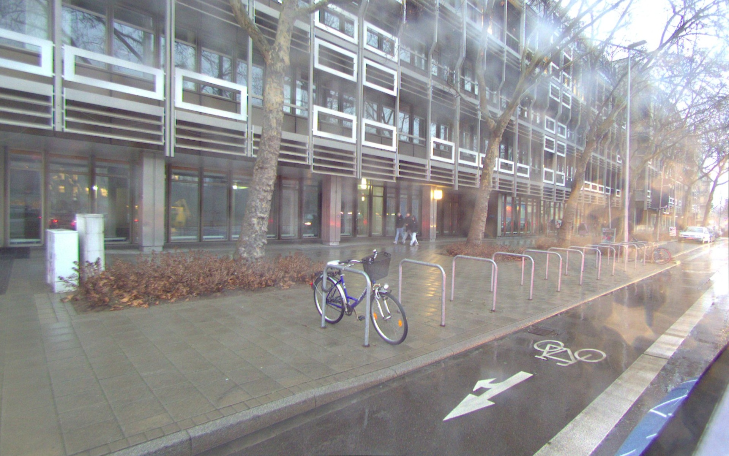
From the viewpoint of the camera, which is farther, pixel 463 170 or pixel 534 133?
pixel 534 133

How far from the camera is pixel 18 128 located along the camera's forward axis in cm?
945

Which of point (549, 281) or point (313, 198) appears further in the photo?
point (313, 198)

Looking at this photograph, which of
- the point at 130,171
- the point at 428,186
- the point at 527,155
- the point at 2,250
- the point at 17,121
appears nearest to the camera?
the point at 17,121

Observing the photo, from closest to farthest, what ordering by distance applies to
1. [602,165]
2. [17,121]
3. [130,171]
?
[17,121], [130,171], [602,165]

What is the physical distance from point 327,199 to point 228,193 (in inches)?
171

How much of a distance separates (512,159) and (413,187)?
23.2ft

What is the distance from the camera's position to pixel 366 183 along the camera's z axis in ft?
73.1

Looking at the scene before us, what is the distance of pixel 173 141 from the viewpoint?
11833mm

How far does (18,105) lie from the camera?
9.45 metres

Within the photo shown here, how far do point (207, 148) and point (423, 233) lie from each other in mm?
13960

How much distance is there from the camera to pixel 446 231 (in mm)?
30124

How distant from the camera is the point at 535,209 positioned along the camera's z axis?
103 ft

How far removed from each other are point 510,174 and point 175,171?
2038cm

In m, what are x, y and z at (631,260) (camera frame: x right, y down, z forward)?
(10.94, 1.41, 15.19)

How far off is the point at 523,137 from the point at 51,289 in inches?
1174

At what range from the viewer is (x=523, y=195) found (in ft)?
97.1

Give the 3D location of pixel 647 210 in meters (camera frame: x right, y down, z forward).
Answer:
(38.15, -1.69, 49.98)

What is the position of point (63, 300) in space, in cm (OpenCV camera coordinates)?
(-455, 114, 579)

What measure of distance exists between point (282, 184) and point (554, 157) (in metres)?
25.9

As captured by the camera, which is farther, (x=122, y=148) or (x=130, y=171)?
(x=130, y=171)

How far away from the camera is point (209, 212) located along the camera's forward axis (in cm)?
2713

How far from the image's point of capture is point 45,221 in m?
12.2
